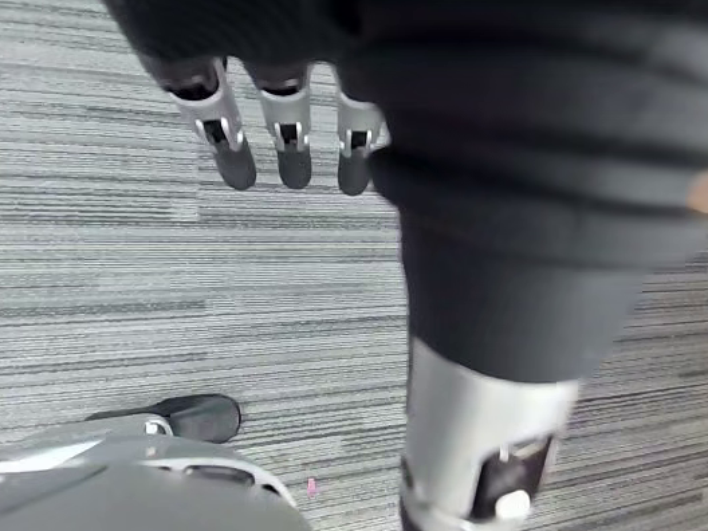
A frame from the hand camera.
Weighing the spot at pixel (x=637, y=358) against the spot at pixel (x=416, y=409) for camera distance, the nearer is the spot at pixel (x=416, y=409).
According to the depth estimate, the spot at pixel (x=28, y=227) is 53.5 centimeters from the camera.
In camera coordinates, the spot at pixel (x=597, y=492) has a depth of 71.2 centimeters.
